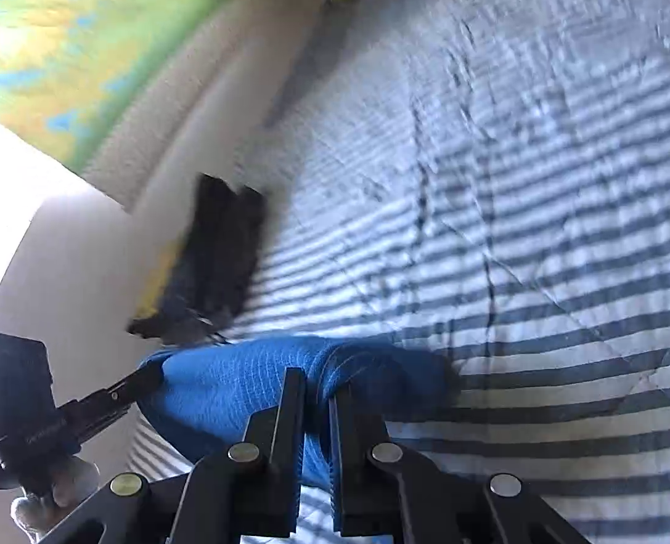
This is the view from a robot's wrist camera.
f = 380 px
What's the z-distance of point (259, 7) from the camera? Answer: From where the picture was taken, point (259, 7) is about 111 centimeters away.
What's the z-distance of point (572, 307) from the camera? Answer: From where the picture was taken, point (572, 307) is about 19 centimeters away.
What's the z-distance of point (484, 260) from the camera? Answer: From where the picture was taken, point (484, 260) is about 26 centimeters away.
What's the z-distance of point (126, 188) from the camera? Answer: From where the picture was taken, point (126, 188) is about 73 centimeters away.
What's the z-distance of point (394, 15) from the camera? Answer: From where the picture was taken, point (394, 15) is about 64 centimeters away.
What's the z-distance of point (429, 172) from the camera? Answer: From where the picture was taken, point (429, 172) is about 34 centimeters away.
